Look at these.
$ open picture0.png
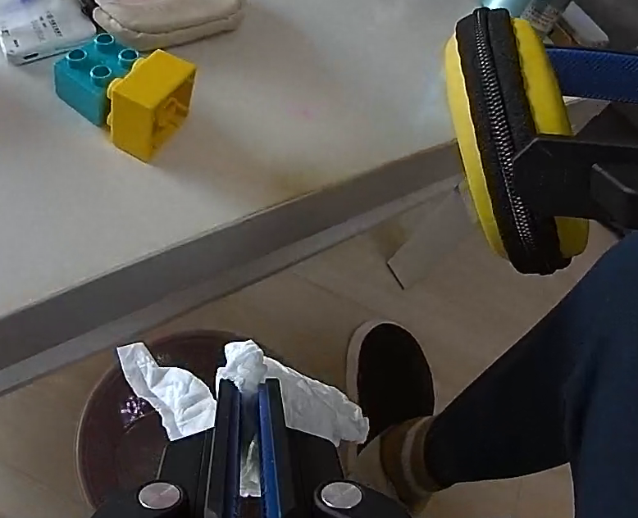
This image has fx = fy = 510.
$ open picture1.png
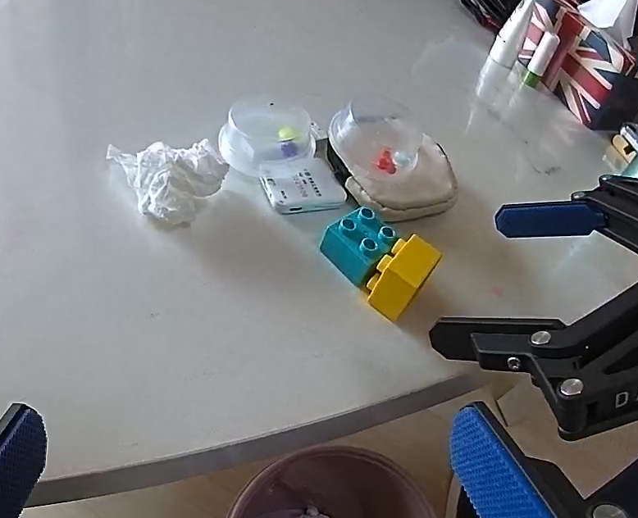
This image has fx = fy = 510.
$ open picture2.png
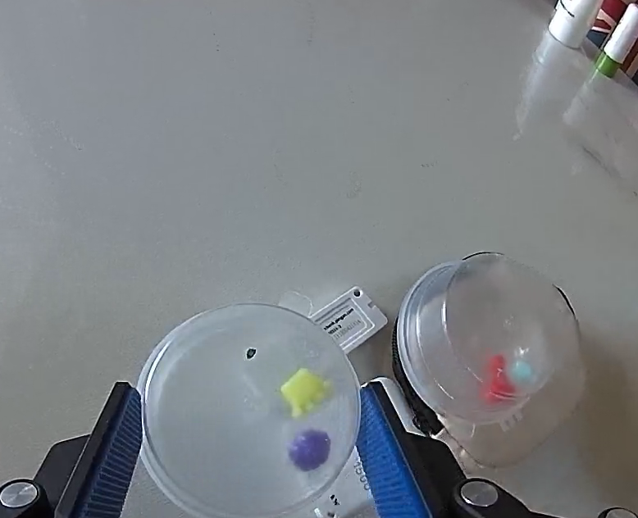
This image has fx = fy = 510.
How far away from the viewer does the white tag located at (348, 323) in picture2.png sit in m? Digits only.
0.187
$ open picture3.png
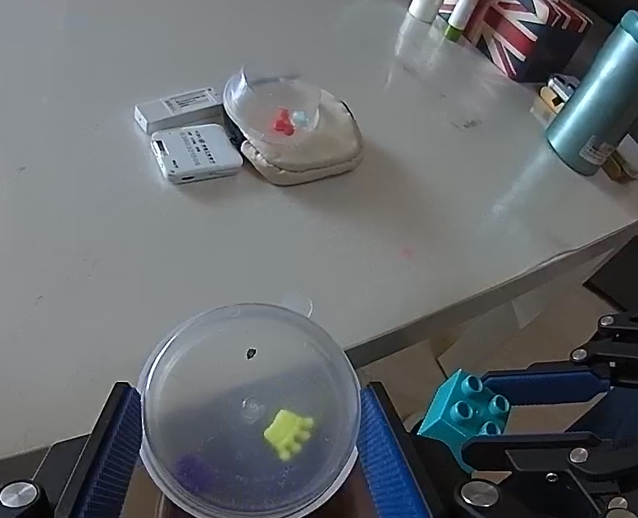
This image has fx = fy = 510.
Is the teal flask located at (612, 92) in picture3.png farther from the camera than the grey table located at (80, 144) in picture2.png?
Yes.
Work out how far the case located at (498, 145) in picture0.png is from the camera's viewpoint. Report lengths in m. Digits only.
0.108
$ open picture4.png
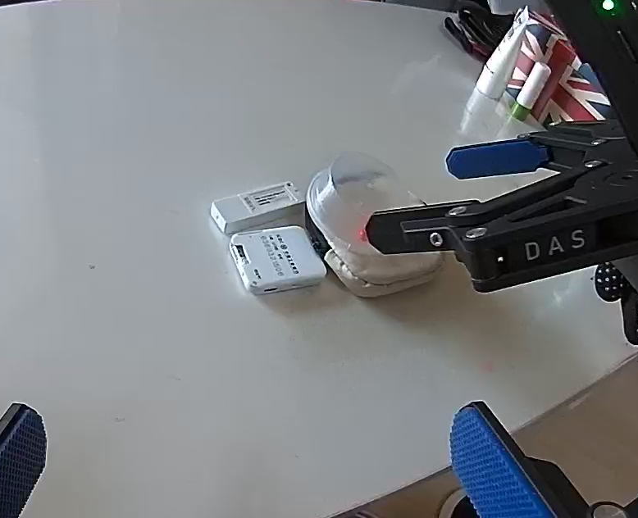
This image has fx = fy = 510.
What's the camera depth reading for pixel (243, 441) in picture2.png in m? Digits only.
0.109
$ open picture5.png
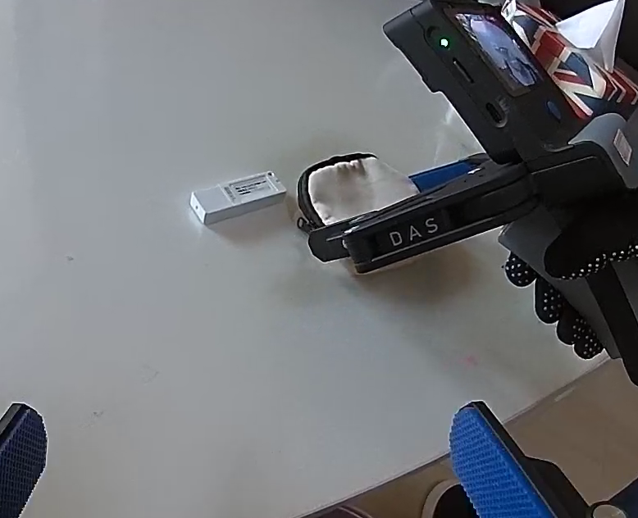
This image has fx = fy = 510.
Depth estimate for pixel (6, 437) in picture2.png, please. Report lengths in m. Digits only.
0.147
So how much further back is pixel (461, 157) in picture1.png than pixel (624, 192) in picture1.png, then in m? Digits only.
0.156
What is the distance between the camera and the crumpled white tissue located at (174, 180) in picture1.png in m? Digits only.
0.247
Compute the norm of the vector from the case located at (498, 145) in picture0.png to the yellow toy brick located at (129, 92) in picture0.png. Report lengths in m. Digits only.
0.130
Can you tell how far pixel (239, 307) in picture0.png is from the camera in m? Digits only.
0.667
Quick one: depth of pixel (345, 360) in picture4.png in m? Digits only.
0.256
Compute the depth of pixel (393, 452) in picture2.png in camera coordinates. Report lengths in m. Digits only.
0.093
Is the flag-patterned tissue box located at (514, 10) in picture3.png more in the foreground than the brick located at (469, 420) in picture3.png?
No.
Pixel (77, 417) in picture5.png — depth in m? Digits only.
0.192
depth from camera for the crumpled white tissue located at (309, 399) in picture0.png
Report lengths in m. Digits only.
0.128
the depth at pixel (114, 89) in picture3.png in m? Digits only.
0.304
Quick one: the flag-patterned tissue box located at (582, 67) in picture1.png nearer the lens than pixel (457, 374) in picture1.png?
No.
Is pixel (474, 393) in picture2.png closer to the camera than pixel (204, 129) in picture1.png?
Yes.
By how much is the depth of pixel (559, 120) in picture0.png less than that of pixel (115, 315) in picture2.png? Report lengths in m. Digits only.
0.075
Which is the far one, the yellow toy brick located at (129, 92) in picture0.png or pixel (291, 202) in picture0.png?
pixel (291, 202) in picture0.png
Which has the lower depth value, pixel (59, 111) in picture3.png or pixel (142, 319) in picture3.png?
pixel (142, 319) in picture3.png
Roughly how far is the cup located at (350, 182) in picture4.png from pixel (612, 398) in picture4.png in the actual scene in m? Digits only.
0.915
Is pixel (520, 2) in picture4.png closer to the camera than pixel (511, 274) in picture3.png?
No.
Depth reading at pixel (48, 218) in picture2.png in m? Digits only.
0.196
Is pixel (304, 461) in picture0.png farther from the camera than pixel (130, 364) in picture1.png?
No.
